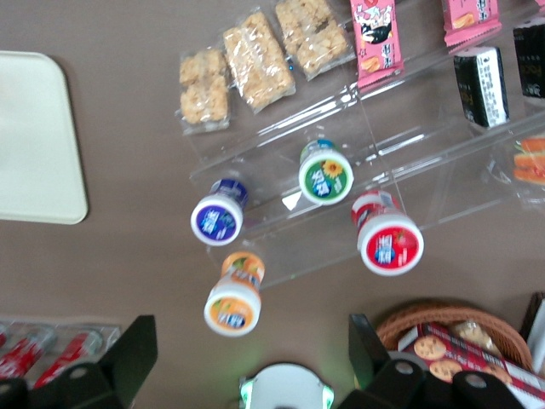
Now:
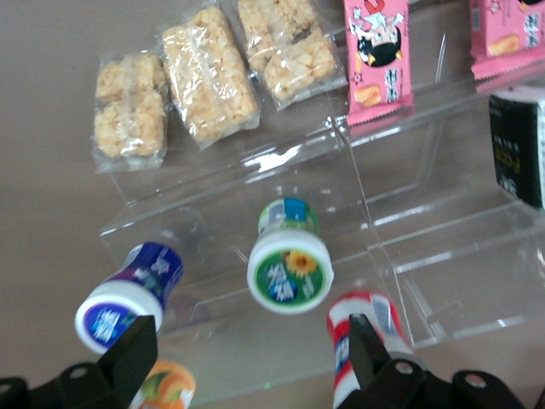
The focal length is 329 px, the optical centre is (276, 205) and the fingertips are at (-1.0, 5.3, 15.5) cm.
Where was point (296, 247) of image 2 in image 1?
[329, 157]
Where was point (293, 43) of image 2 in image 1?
[316, 32]
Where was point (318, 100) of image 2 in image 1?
[336, 72]
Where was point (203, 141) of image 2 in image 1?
[256, 107]
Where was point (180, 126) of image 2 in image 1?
[236, 101]
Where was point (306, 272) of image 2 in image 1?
[336, 174]
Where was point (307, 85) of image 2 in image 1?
[328, 61]
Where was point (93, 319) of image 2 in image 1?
[202, 218]
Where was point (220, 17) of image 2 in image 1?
[263, 18]
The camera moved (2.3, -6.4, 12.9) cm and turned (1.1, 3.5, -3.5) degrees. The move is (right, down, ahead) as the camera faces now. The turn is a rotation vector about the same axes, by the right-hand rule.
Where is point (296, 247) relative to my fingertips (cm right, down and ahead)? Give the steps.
Match in image 1: (329, 157)
Lens distortion: small
Corrected for the turn = (329, 157) rotated by (-1.1, -3.5, 3.5) degrees = (311, 166)
Disparity in y = 166 - 247 = -81 px
Pixels from centre = 166 - 205 = -39 px
Depth = (focal length × move down - pixels from centre × move ahead) / disparity = (329 × (-6.4) - (-39) × 12.9) / (-81) = (-2105.6 - (-503.1)) / (-81) = -1602.5 / (-81) = 19.8 cm
Right of the camera = (x - centre x) × depth / focal length = (296 - 276) × 19.8 / 329 = 1.2 cm
Down from the camera = (y - centre y) × depth / focal length = (247 - 205) × 19.8 / 329 = 2.5 cm
Offset = (right, down, depth) - fingertips = (1.2, 2.5, 19.8) - (-1.0, 5.3, 15.5) = (2.2, -2.8, 4.3) cm
Is that point where the fingertips would close? no
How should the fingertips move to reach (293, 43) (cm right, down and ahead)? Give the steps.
Match in image 1: (316, 32)
Lens distortion: small
Corrected for the turn = (316, 32) rotated by (-1.1, -3.5, 3.5) degrees = (306, 43)
Disparity in x = 306 - 293 = 13 px
Pixels from centre = 306 - 276 = 30 px
Depth = (focal length × move right - pixels from centre × move ahead) / disparity = (329 × 2.3 - 30 × 12.9) / 13 = (756.7 - 387) / 13 = 369.7 / 13 = 28.4 cm
Right of the camera = (x - centre x) × depth / focal length = (293 - 276) × 28.4 / 329 = 1.5 cm
Down from the camera = (y - centre y) × depth / focal length = (43 - 205) × 28.4 / 329 = -14.0 cm
Offset = (right, down, depth) - fingertips = (1.5, -14.0, 28.4) - (-1.0, 5.3, 15.5) = (2.5, -19.3, 12.9) cm
Is that point where the fingertips would close? no
